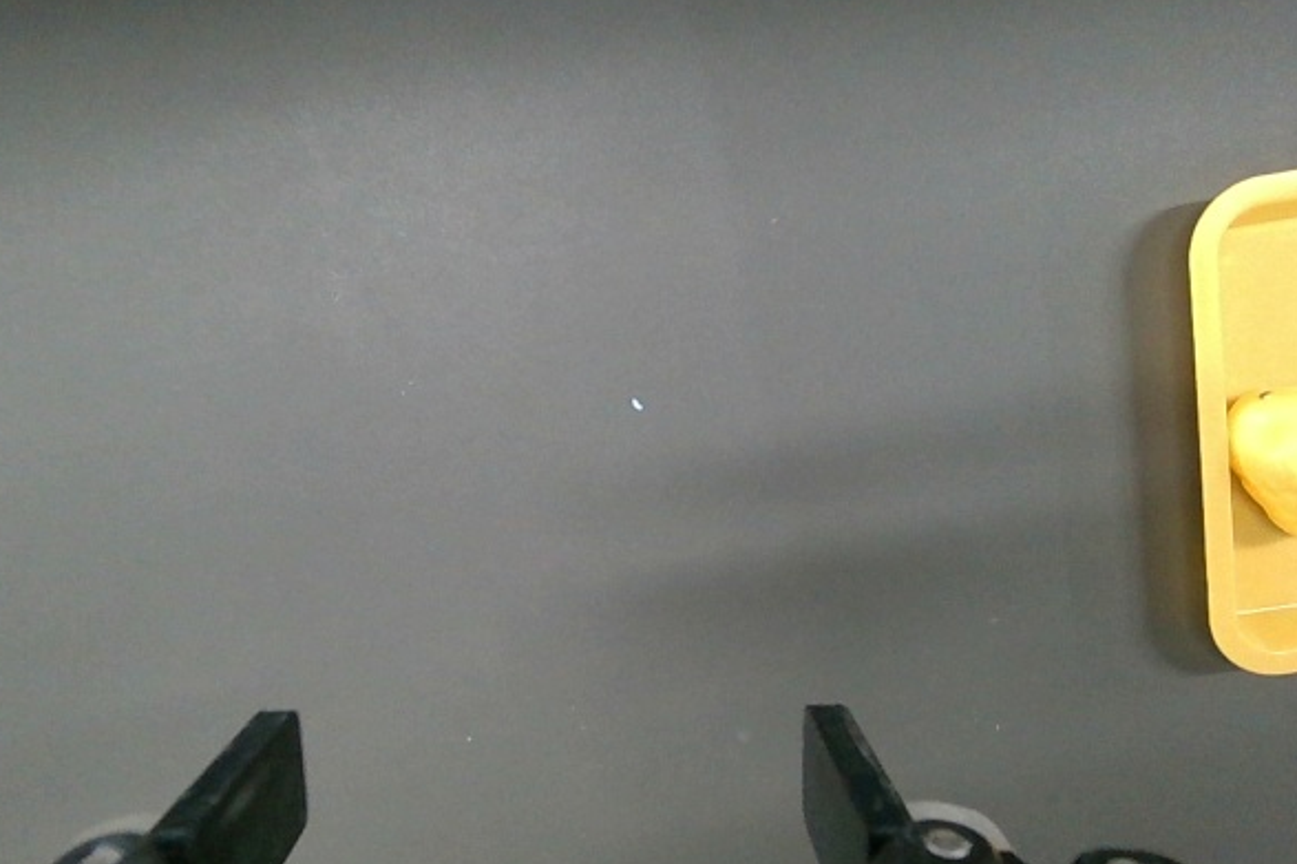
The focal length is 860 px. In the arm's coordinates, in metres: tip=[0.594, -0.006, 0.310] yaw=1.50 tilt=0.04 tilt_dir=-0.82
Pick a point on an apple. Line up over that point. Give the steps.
Apple: at (1269, 425)
Going straight down, the gripper lands at: (607, 485)
Gap right in the picture ≈ 0.340 m
Gap up in the picture ≈ 0.030 m
Picture right, in the arm's axes = (cos(yaw), sin(yaw)) = (cos(1.50), sin(1.50)) = (0.071, 0.997)
Picture up, in the arm's axes = (-sin(yaw), cos(yaw)) = (-0.997, 0.071)
Move = gap right · picture right + gap up · picture up = 0.340 · (0.071, 0.997) + 0.030 · (-0.997, 0.071) = (-0.006, 0.341) m
Goal = tip + move = (0.594, -0.006) + (-0.006, 0.341) = (0.588, 0.335) m
Length of the move = √((-0.006)² + 0.341²) = 0.341 m
Lined up to begin with (within 0.02 m)? 0.341 ≥ 0.02, so no
